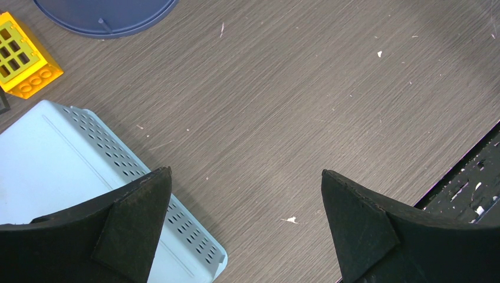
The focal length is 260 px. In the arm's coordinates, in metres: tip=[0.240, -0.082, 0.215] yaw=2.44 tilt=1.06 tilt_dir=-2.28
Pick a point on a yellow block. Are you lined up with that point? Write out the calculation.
Yellow block: at (30, 69)
Spot straight below the gripper: (245, 184)
Offset right in the image ≈ -0.282 m
Offset up in the image ≈ 0.145 m
Image right, in the arm's axes = (cos(yaw), sin(yaw)) = (cos(2.44), sin(2.44)) = (-0.764, 0.645)
Image up, in the arm's axes = (-sin(yaw), cos(yaw)) = (-0.645, -0.764)
Move = offset right × image right + offset up × image up = -0.282 × (-0.764, 0.645) + 0.145 × (-0.645, -0.764) = (0.122, -0.293) m
New position = tip + move = (0.240, -0.082) + (0.122, -0.293) = (0.362, -0.375) m
Length of the move = √(0.122² + (-0.293)²) = 0.317 m
Lined up (within 0.02 m)? 0.317 ≥ 0.02, so no
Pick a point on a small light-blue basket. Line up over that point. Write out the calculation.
Small light-blue basket: at (66, 160)
Spot straight below the gripper: (245, 184)
Offset right in the image ≈ -0.186 m
Offset up in the image ≈ 0.021 m
Image right, in the arm's axes = (cos(yaw), sin(yaw)) = (cos(2.44), sin(2.44)) = (-0.764, 0.645)
Image up, in the arm's axes = (-sin(yaw), cos(yaw)) = (-0.645, -0.764)
Move = offset right × image right + offset up × image up = -0.186 × (-0.764, 0.645) + 0.021 × (-0.645, -0.764) = (0.129, -0.136) m
New position = tip + move = (0.240, -0.082) + (0.129, -0.136) = (0.369, -0.218) m
Length of the move = √(0.129² + (-0.136)²) = 0.187 m
Lined up before the move (within 0.02 m)? 0.187 ≥ 0.02, so no
